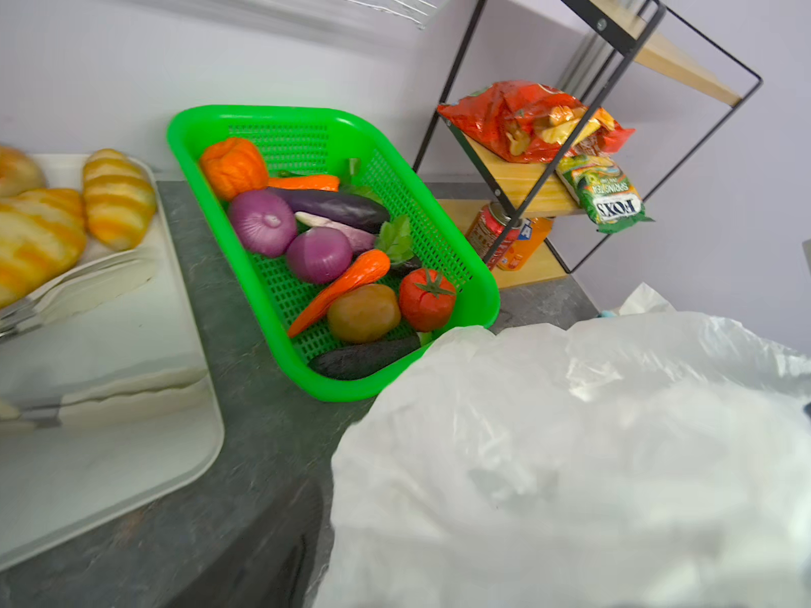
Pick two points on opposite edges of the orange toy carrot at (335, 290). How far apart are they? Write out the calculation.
Real span ≈ 12.4 cm
Opposite edges: (298, 316), (387, 255)
Apparent span = √((387 − 298)² + (316 − 255)²) = 108 px
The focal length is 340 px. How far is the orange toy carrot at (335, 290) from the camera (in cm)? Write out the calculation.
Distance from the camera = focal length × real span ÷ apparent span = 340 × 12.4 ÷ 108 = 39.0 cm
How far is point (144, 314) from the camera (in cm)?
33.6
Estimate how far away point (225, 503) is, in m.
0.288
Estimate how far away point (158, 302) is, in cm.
34.7
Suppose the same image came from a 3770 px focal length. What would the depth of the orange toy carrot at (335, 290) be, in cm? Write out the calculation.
Distance from the camera = focal length × real span ÷ apparent span = 3770 × 12.4 ÷ 108 = 432.9 cm
